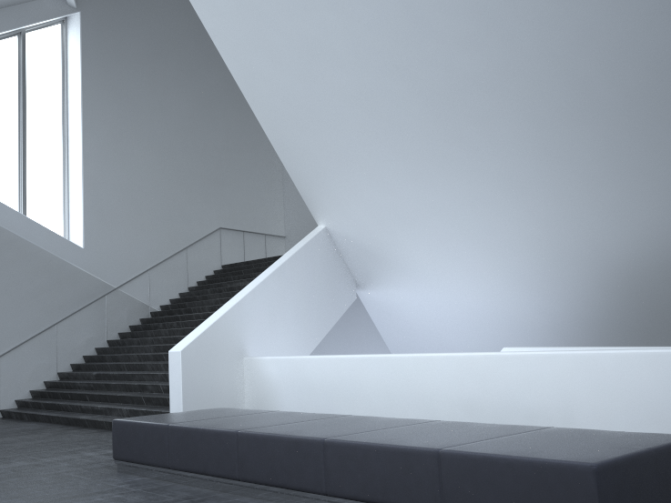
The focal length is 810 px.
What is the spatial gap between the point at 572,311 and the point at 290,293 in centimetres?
507

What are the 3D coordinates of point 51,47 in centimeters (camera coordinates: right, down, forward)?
(-694, -498, 1937)

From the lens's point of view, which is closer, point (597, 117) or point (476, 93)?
point (597, 117)

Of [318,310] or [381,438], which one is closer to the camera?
[381,438]

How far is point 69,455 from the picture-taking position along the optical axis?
10.3 meters

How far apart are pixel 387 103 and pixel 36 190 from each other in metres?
10.1

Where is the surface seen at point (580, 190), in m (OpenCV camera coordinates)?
(3.38, -0.85, 11.32)

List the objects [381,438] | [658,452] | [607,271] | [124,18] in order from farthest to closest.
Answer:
[124,18] → [607,271] → [381,438] → [658,452]

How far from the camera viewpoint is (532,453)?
523cm

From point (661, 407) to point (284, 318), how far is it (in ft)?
26.0

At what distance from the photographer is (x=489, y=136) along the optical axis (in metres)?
11.5

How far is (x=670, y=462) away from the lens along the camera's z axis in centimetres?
537

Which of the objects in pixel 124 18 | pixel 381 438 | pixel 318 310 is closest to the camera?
pixel 381 438

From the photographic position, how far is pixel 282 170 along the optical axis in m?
26.6

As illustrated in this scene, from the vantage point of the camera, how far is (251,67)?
13758mm

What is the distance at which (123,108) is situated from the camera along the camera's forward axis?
20472 millimetres

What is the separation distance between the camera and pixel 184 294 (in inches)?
845

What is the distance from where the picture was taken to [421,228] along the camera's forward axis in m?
14.8

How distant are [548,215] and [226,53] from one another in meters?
6.06

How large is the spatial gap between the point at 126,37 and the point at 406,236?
10180 millimetres

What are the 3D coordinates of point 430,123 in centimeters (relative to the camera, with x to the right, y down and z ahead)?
(141, -191, 1207)

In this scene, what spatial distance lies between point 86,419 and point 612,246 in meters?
8.95

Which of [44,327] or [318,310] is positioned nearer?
[318,310]
